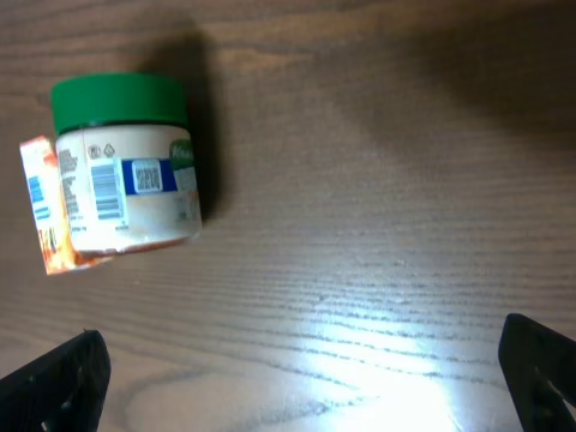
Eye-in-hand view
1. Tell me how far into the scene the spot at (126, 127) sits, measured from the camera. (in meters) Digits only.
0.178
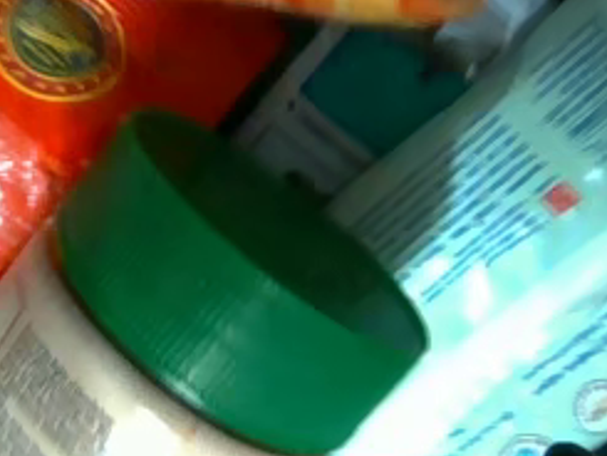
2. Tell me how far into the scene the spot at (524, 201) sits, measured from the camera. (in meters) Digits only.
0.171
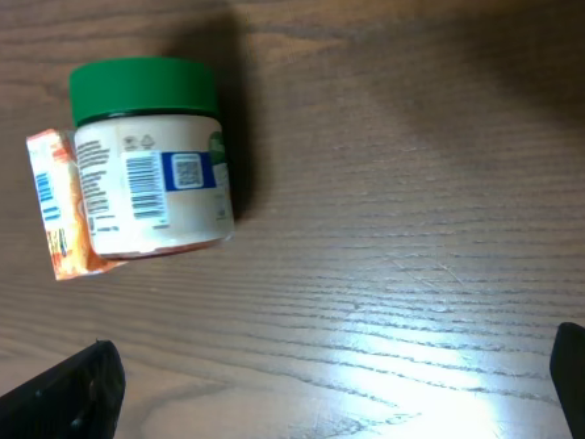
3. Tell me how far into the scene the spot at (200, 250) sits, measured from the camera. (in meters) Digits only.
0.253
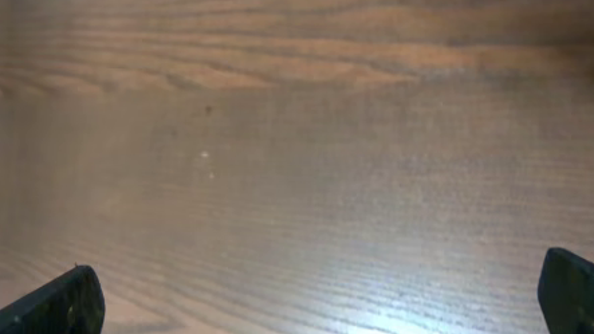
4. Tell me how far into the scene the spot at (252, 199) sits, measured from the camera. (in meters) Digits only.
0.313
